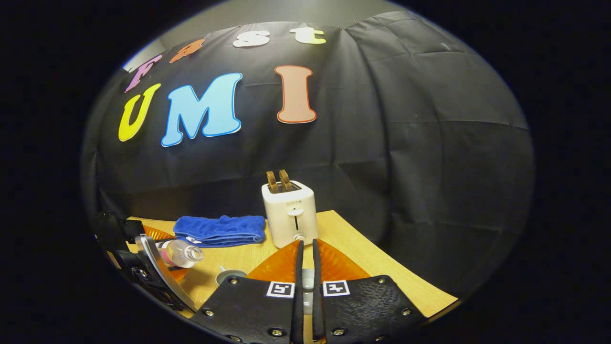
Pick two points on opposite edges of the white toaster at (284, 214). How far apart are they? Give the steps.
True size ≈ 11.7 cm
Edges: (266, 217), (315, 210)
Size in the image = sqrt((315 - 266)^2 + (217 - 210)^2) = 49 px
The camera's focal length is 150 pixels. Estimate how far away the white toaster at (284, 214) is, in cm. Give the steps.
Depth = focal length * true size / size in the image = 150 * 11.7 / 49 = 35.8 cm
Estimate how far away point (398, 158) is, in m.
0.448
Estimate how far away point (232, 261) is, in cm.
28.3
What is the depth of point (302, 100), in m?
0.542
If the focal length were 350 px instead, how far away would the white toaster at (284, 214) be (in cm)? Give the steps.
Depth = focal length * true size / size in the image = 350 * 11.7 / 49 = 83.6 cm
